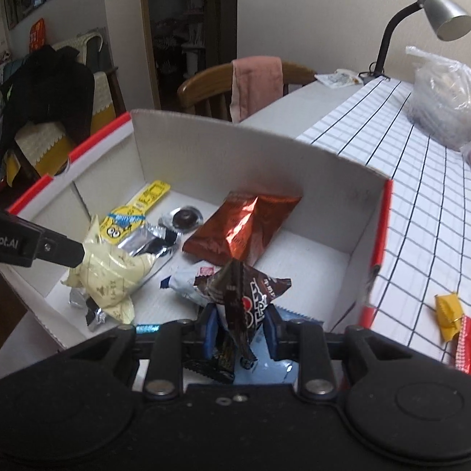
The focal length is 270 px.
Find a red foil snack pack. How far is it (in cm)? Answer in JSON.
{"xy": [243, 226], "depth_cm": 22.3}
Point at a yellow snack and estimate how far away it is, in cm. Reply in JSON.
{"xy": [449, 309], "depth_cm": 21.1}
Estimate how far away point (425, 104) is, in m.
0.450
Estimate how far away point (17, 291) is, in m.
0.126
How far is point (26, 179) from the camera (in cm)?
121.3
